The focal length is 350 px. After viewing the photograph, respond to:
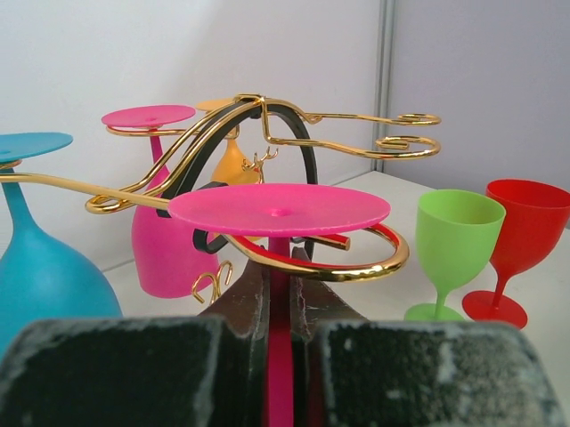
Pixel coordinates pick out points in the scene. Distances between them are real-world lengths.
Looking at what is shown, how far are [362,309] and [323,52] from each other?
0.545 meters

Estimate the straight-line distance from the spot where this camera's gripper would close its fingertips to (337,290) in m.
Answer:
0.376

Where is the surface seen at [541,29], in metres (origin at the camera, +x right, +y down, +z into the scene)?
(0.448, -0.326, 0.607)

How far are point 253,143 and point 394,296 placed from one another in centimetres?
40.3

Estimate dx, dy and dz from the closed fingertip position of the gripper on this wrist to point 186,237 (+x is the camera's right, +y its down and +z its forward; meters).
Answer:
(-0.090, 0.003, 0.167)

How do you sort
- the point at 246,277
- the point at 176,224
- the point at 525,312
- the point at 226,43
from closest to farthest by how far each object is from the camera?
1. the point at 246,277
2. the point at 176,224
3. the point at 525,312
4. the point at 226,43

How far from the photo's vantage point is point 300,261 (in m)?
0.103

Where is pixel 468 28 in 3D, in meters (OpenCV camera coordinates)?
(0.368, -0.376, 0.695)

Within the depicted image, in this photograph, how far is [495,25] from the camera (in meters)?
0.657

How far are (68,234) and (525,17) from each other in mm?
869

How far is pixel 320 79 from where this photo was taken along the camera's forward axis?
755 millimetres

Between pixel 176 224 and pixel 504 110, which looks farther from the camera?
pixel 504 110

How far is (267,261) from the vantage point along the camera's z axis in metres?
0.104

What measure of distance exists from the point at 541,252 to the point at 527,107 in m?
0.421

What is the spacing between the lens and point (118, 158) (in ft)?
1.812

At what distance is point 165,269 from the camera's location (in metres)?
0.320

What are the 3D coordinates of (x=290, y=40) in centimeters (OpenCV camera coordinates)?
(0.6, -34.2, 67.9)

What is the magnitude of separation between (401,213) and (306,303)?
667mm

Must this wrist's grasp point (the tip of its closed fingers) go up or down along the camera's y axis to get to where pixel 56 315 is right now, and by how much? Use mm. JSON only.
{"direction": "down", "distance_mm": 43}

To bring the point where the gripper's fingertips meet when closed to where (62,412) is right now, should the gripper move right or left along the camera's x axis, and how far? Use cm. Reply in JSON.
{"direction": "left", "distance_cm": 1.7}

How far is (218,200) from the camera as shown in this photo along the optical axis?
0.439 ft

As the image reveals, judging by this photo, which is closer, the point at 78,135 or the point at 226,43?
the point at 78,135

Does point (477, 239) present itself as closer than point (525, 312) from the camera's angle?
Yes

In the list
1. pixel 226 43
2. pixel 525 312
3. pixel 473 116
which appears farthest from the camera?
pixel 473 116

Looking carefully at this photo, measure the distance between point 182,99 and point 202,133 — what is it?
43.4cm

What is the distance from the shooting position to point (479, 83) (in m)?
0.710

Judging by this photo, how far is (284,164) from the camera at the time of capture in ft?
2.527
